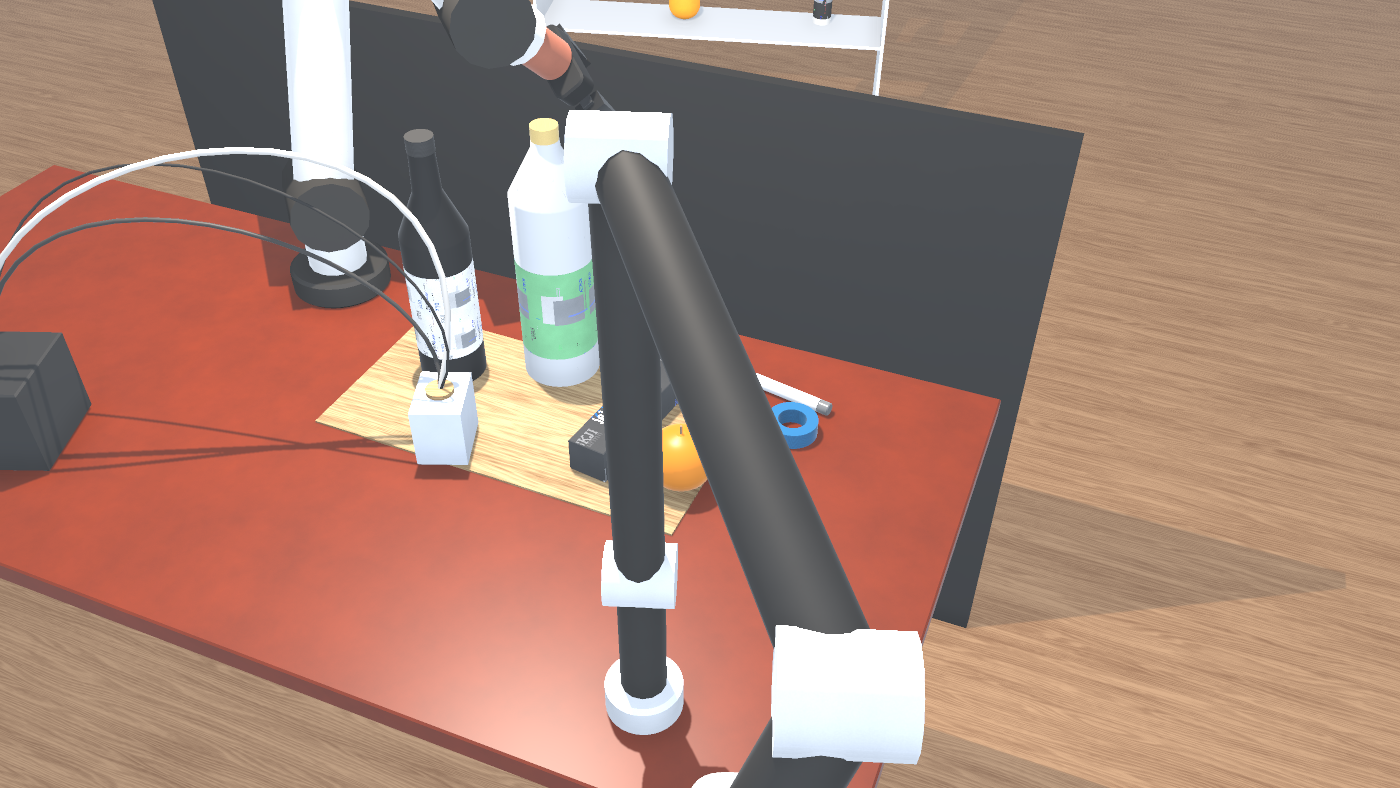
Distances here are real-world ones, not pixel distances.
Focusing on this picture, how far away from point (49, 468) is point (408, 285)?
42.2 cm

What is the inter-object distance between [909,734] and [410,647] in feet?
2.410

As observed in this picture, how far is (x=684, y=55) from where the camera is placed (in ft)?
12.594

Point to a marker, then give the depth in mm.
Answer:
(794, 395), 1356 mm

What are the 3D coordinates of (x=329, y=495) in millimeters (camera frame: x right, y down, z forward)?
(-388, 106, 1241)

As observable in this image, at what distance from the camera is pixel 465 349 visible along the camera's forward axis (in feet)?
4.439

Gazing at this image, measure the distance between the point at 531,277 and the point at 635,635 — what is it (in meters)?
0.482

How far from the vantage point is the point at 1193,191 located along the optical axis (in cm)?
319.5

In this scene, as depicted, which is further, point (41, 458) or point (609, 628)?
point (41, 458)

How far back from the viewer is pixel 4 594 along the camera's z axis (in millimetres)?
2070

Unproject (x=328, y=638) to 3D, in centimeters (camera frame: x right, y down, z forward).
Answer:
(-34.4, 22.6, 109.7)

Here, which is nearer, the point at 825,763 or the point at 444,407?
the point at 825,763

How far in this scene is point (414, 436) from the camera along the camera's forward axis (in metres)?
1.248

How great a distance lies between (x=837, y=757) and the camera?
0.462 metres

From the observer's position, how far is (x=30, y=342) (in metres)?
1.262

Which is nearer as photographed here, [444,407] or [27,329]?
[444,407]

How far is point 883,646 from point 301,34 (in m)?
1.103

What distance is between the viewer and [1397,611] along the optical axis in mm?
2073
